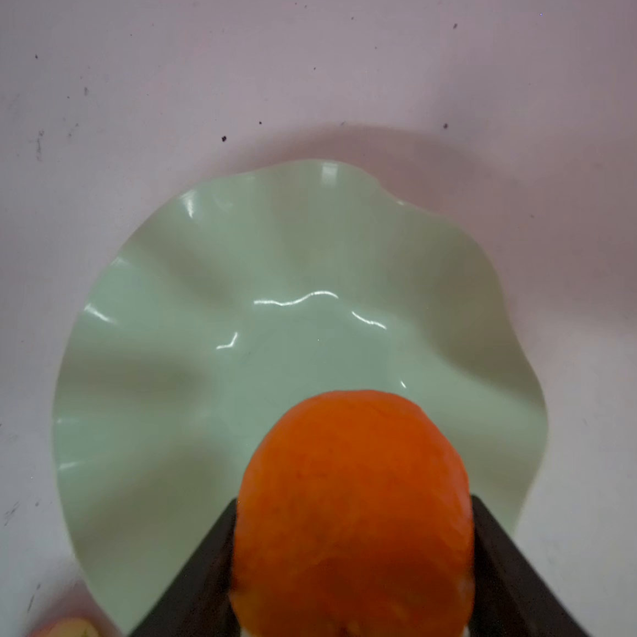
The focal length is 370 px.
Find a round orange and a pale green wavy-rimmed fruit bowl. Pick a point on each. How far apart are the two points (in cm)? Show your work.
Round orange: at (353, 530), depth ≈ 6.8 cm
Pale green wavy-rimmed fruit bowl: at (287, 287), depth ≈ 23.0 cm
Difference in the image plane ≈ 6.3 cm
Depth difference = 23.0 - 6.8 = 16.2 cm
Straight-line distance = √(difference in the image plane² + depth difference²) = √(6.3² + 16.2²) = 17.4 cm
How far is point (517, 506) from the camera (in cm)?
15.2
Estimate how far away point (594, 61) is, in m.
0.23
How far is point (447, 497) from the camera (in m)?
0.07
